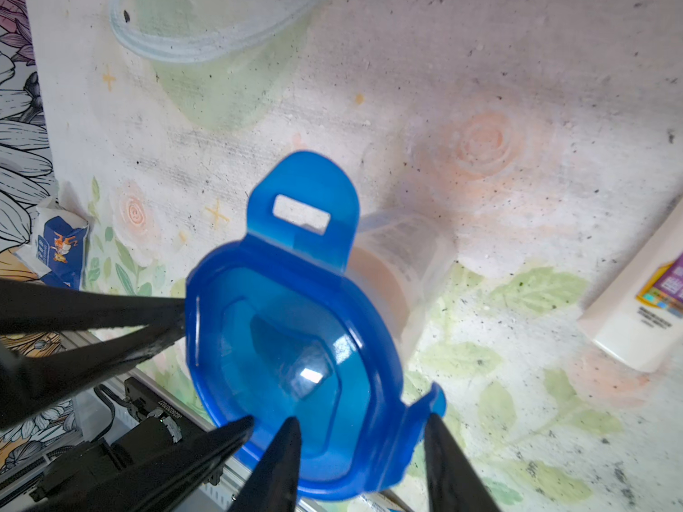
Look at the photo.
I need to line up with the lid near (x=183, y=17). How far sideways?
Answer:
About 0.153 m left.
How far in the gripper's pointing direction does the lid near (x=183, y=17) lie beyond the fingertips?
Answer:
About 0.252 m along the axis.
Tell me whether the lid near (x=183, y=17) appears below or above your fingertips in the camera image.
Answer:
The lid near (x=183, y=17) appears above the fingertips in the camera image.
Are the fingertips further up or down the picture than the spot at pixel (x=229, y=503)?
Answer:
In the picture, the fingertips appear further up.
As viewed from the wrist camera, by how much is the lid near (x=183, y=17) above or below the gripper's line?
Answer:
Go 0.141 m up.
